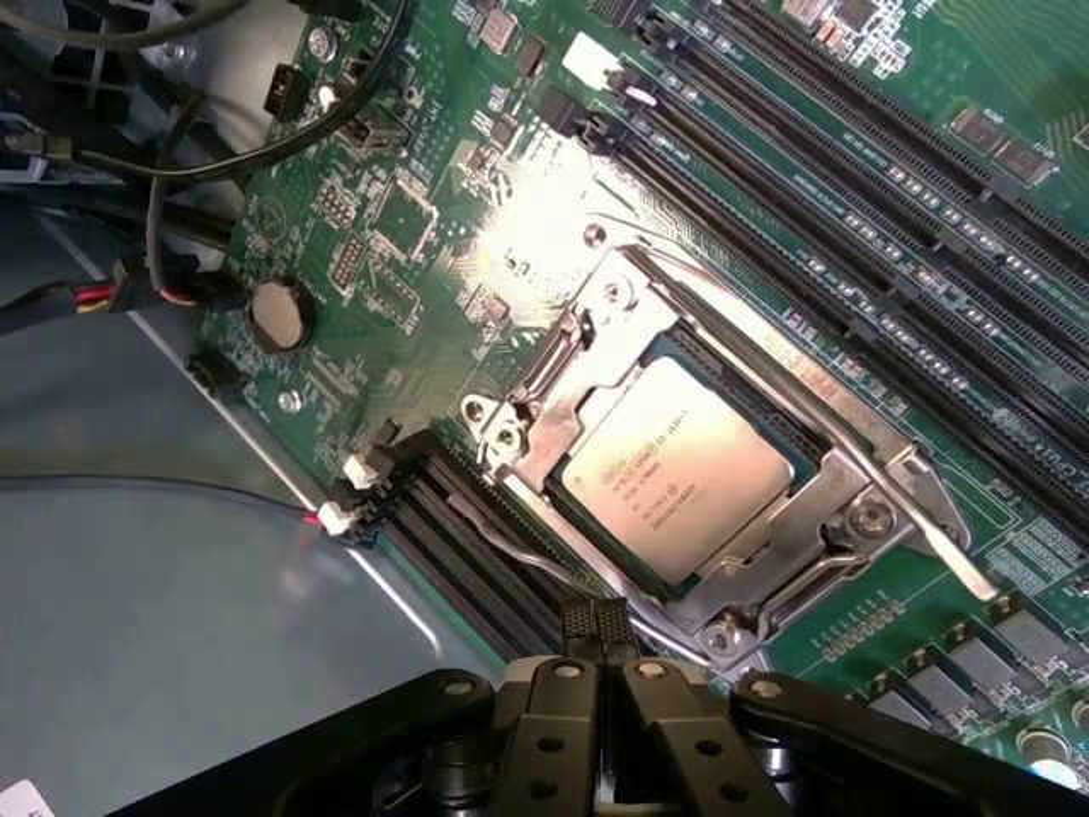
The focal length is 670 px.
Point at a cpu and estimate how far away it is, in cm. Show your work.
Position in the image: (679, 479)
Edges: (611, 415), (736, 530)
Size in the image = √((736 - 611)² + (530 - 415)²) = 170 px
Physical size ≈ 3.7 cm
Depth = focal length × physical size / size in the image = 670 × 3.7 / 170 = 14.6 cm
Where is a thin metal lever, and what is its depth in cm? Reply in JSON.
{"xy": [928, 519], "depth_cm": 13.0}
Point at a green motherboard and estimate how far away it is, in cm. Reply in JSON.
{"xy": [427, 205], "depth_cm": 16.8}
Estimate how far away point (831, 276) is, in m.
0.128
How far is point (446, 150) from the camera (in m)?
0.161
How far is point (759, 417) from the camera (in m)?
0.138
